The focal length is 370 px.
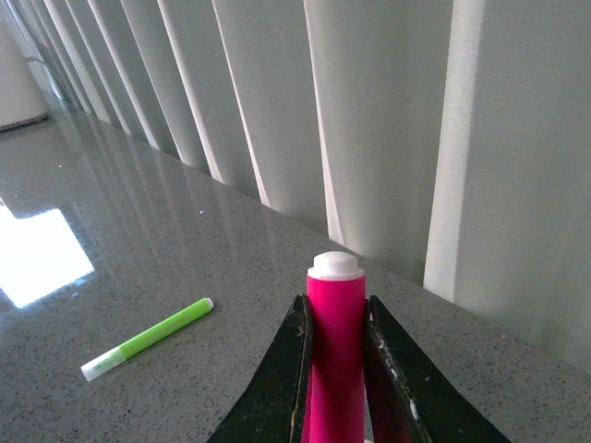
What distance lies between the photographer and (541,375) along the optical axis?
29.0 centimetres

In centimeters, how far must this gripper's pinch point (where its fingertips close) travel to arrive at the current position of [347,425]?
3.0

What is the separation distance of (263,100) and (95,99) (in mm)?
938

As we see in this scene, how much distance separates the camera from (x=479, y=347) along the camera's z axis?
319mm

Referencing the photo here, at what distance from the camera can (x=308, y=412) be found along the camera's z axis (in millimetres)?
99

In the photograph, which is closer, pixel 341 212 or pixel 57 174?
pixel 341 212

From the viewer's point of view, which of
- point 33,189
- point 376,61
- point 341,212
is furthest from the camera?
point 33,189

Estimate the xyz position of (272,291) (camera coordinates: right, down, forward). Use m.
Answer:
(-0.026, 0.073, 0.413)

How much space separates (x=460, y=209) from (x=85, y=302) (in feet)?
1.419

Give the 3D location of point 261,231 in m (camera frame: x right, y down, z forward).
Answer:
(-0.048, 0.007, 0.522)

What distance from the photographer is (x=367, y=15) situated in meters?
0.311

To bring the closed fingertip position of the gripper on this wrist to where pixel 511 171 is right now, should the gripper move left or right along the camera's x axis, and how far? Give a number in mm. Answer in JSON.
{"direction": "right", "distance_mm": 149}

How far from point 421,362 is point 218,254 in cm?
43.7

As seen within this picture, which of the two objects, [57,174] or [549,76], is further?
[57,174]

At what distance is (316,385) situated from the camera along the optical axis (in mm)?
94

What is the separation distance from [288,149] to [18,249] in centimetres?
47.4

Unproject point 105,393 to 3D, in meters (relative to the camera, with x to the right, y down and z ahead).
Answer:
(-0.174, 0.154, 0.334)

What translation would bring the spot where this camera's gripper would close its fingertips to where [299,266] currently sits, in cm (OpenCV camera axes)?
(-0.3, 2.6, 34.5)

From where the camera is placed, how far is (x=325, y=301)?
9.0 centimetres

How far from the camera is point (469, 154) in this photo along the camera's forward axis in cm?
26.2

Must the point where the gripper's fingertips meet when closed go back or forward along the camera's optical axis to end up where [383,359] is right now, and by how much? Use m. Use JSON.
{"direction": "back", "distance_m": 0.026}

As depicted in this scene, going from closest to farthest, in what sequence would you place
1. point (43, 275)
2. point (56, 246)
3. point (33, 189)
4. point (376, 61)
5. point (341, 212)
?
1. point (376, 61)
2. point (341, 212)
3. point (43, 275)
4. point (56, 246)
5. point (33, 189)

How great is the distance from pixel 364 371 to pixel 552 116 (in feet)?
0.812

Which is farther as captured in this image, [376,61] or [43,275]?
[43,275]

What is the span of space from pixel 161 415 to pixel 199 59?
0.448 meters

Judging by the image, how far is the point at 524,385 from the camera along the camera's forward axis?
0.285 meters

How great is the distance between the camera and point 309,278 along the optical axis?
0.094 meters
